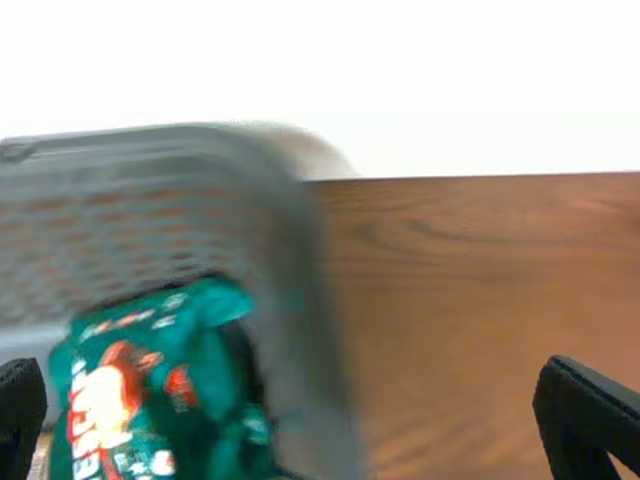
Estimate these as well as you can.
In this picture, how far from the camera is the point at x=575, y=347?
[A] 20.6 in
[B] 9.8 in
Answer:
A
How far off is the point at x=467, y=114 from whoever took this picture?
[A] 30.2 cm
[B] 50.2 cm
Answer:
B
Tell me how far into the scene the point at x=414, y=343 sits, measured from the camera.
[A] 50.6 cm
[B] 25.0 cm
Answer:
A
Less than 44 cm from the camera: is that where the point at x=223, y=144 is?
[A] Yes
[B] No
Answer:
A
